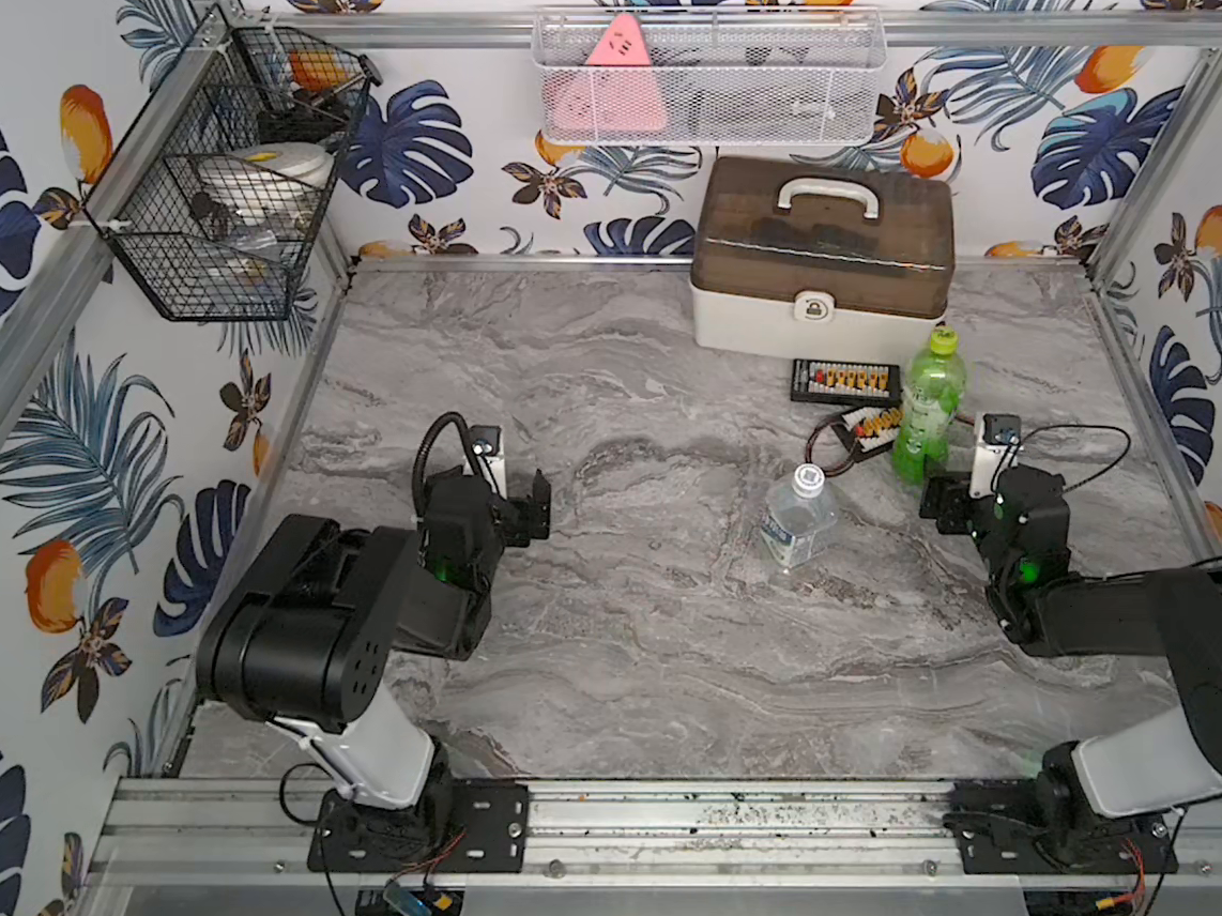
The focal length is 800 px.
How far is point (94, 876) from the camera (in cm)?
73.7
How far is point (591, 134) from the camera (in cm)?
92.7
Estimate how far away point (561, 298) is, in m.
1.20
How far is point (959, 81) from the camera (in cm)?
103.5
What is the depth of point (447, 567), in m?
0.75
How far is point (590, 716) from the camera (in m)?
0.83
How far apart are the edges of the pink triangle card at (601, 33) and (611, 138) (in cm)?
11.5
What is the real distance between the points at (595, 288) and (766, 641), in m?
0.58
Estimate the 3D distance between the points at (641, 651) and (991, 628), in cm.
38.8
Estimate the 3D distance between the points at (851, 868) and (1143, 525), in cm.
52.9
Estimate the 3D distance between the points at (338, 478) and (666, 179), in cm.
60.3
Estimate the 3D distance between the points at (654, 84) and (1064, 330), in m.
0.69
